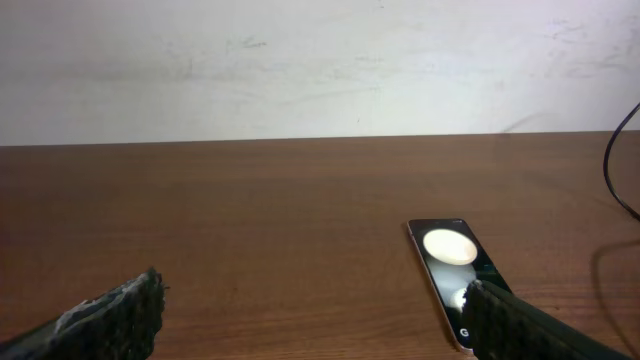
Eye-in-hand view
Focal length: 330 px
- Compute the distance from the fingertips to the phone. No need to be exact.
- The phone is located 28 centimeters from the end effector's fingertips.
